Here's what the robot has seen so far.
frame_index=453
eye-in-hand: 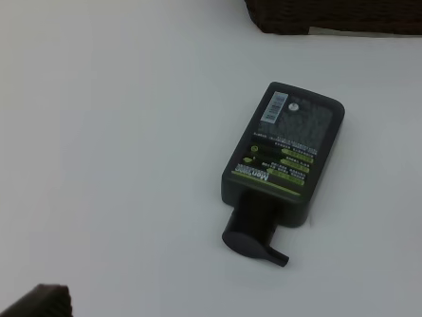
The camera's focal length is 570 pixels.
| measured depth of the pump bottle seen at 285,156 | 41.2 cm |
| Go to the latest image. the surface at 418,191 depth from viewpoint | 43.1 cm |
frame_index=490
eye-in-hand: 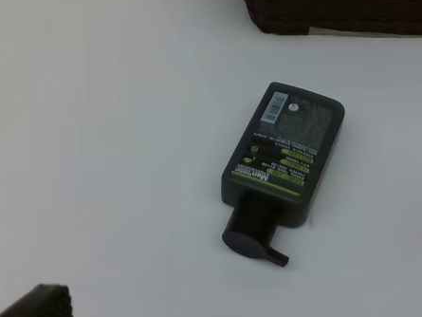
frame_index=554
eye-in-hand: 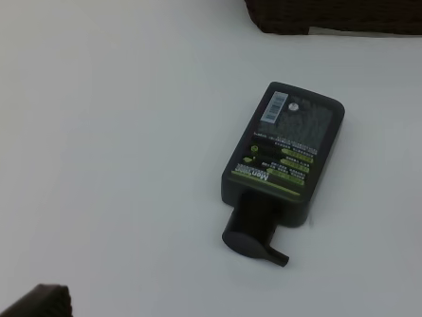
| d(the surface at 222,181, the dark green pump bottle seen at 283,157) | 4.8 cm |
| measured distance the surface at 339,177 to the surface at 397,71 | 13.0 cm |
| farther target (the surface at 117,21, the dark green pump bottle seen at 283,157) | the surface at 117,21 |
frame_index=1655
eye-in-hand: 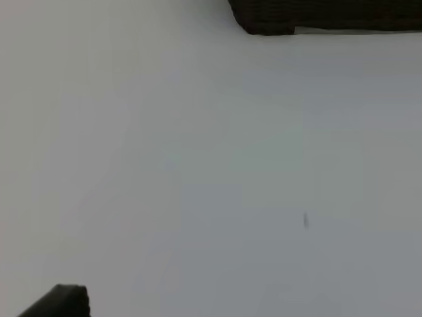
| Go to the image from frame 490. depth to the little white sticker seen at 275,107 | 43.8 cm |
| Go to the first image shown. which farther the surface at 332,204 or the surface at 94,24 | the surface at 94,24 |
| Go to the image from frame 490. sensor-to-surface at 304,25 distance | 52.2 cm |
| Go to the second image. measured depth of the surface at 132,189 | 44.1 cm |
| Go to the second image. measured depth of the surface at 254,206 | 39.5 cm |
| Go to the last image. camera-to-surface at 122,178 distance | 44.3 cm |
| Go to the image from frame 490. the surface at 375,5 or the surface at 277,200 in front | the surface at 277,200 |
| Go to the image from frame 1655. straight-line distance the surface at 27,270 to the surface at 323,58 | 30.1 cm |
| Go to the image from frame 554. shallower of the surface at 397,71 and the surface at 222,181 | the surface at 222,181 |
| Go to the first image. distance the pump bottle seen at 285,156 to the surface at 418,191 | 10.9 cm |
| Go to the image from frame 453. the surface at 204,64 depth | 51.4 cm |
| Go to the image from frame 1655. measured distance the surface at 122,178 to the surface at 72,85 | 10.8 cm |
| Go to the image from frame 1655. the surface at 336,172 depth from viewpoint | 44.1 cm |
